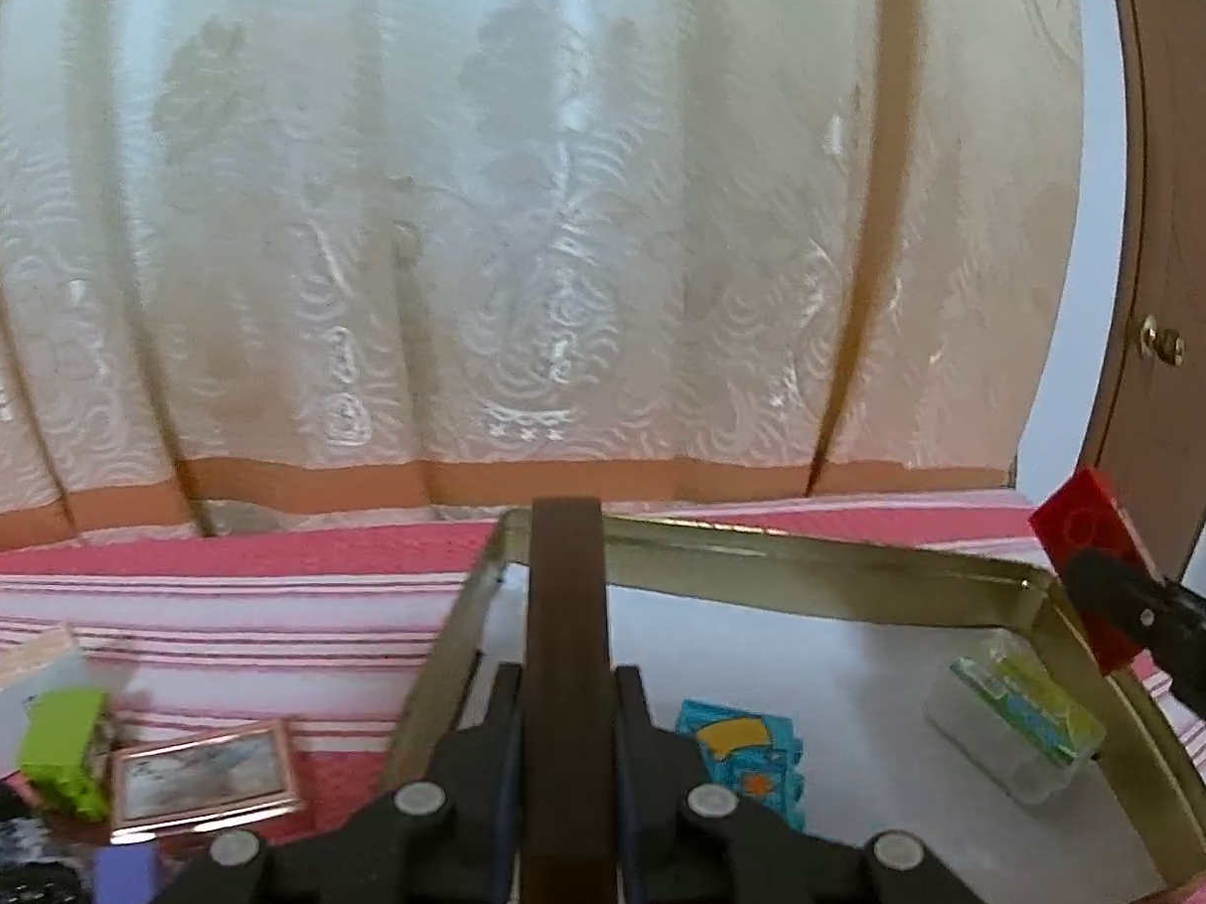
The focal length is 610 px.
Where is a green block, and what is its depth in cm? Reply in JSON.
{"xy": [66, 737], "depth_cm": 15.0}
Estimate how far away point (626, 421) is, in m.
0.362
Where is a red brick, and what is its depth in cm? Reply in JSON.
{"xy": [1080, 522], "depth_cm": 14.7}
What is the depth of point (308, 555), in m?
0.321
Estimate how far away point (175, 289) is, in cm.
27.7
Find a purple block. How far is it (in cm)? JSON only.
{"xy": [125, 876], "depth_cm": 10.8}
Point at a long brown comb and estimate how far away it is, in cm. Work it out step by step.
Position in the image: (567, 678)
Edge pixels: (524, 737), (613, 737)
Size in the image = 613 - 524 = 89 px
Real size ≈ 1.5 cm
Distance = focal length * real size / size in the image = 610 * 1.5 / 89 = 10.3 cm
